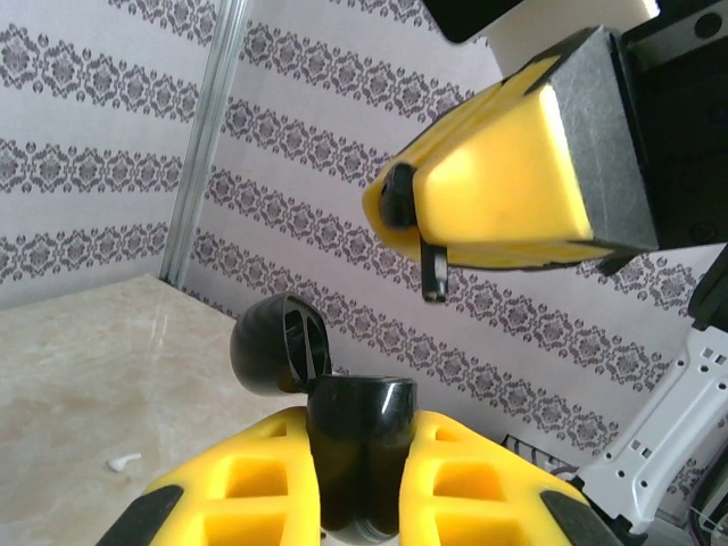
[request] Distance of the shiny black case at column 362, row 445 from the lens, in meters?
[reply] Maybe 0.074 m.
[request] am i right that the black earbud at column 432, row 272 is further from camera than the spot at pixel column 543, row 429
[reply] Nope
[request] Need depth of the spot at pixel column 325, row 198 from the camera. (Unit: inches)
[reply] Somewhere near 32.0 in.
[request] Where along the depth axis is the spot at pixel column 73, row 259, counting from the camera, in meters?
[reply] I'd say 0.720 m.
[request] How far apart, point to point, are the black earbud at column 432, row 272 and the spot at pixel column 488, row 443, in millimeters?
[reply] Looks like 39 mm.
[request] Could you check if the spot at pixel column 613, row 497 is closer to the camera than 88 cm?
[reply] Yep
